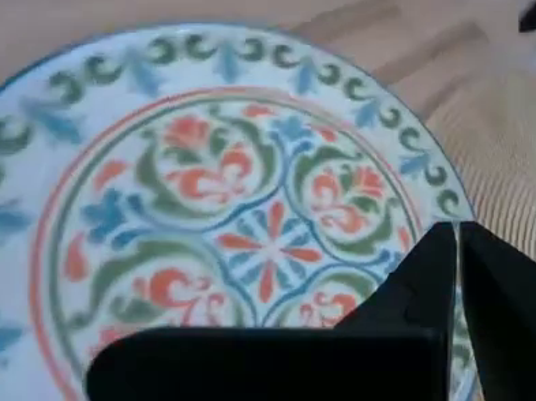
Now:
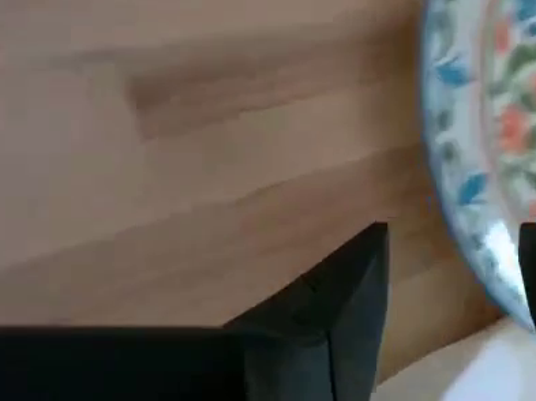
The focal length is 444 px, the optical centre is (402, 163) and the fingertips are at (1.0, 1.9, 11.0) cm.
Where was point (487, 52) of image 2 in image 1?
[44, 295]
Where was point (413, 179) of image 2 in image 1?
out of view
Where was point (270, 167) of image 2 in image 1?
out of view
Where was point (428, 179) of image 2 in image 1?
out of view
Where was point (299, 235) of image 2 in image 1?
out of view
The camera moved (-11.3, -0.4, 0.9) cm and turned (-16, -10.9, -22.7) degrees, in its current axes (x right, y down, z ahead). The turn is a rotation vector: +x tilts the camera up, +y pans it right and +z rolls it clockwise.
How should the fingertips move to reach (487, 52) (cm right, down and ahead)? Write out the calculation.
Same point in image 1: (44, 295)
Lens distortion: small
Corrected for the turn = (44, 295) rotated by (16, 10.9, 22.7) degrees = (168, 49)
Shift in x = 168 − 487 = -319 px
Pixels from centre = 168 − 402 = -234 px
Depth = (focal length × move right − pixels from centre × move ahead) ÷ shift = (444 × (-11.3) − (-234) × 0.9) ÷ (-319) = (-5017.2 − (-210.6)) ÷ (-319) = -4806.6 ÷ (-319) = 15.1 cm
Right of the camera = (x − centre x) × depth ÷ focal length = (487 − 402) × 15.1 ÷ 444 = 2.9 cm
Down from the camera = (y − centre y) × depth ÷ focal length = (52 − 163) × 15.1 ÷ 444 = -3.8 cm
From the fingertips = (right, down, depth) − fingertips = (2.9, -3.8, 15.1) − (1.0, 1.9, 11.0) = (1.9, -5.7, 4.1) cm
Would closing now pinch that exact spot? no
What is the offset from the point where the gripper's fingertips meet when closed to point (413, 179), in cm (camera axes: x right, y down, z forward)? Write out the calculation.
Same point in image 1: out of view, so can't triangulate
Depth by eye ≈ 14.7 cm
Right of the camera = (x − centre x) × depth ÷ focal length = (413 − 402) × 14.7 ÷ 444 = 0.4 cm
Down from the camera = (y − centre y) × depth ÷ focal length = (179 − 163) × 14.7 ÷ 444 = 0.5 cm
From the fingertips = (right, down, depth) − fingertips = (0.4, 0.5, 14.7) − (1.0, 1.9, 11.0) = (-0.6, -1.4, 3.7) cm
Would closing now pinch that exact spot? no
